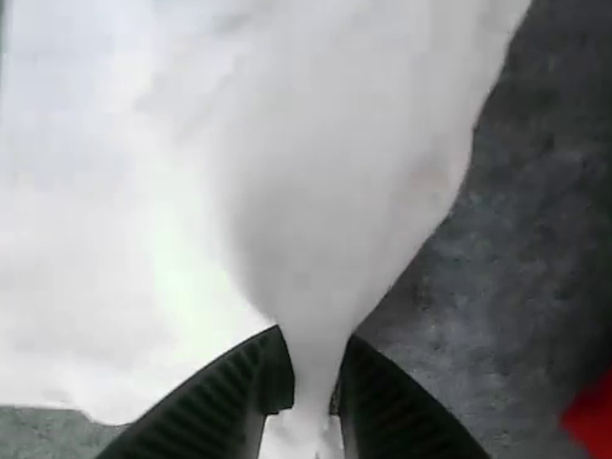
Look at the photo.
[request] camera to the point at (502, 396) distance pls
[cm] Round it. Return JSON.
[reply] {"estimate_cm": 21}
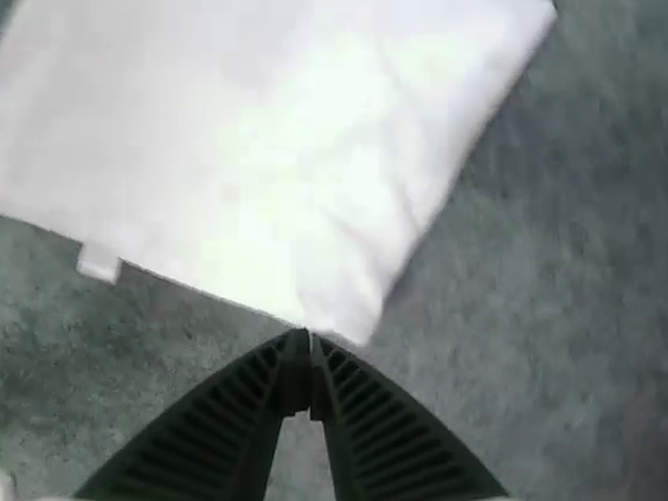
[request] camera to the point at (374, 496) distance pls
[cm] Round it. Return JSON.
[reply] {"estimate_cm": 8}
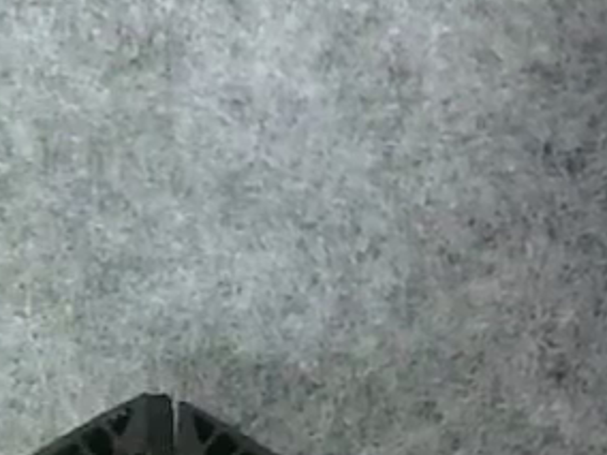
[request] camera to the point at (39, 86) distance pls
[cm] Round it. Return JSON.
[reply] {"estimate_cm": 14}
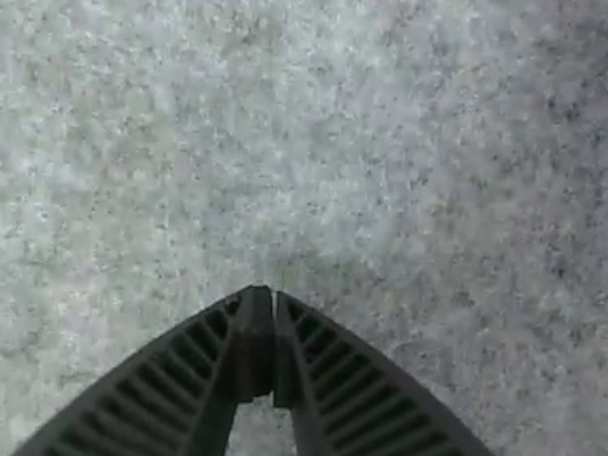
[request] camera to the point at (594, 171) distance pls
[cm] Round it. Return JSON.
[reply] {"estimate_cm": 14}
